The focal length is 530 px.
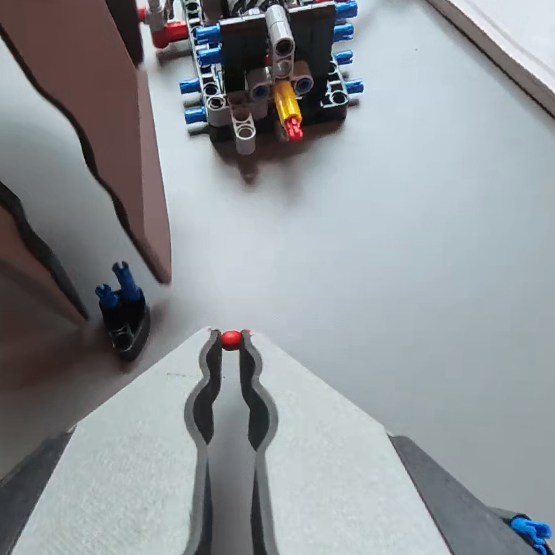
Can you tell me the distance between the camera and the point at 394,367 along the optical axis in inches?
6.79

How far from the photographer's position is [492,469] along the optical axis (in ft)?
0.51

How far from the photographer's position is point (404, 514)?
0.249 feet

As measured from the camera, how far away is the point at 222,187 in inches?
8.38

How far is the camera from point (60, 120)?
0.761ft

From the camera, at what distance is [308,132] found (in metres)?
0.23
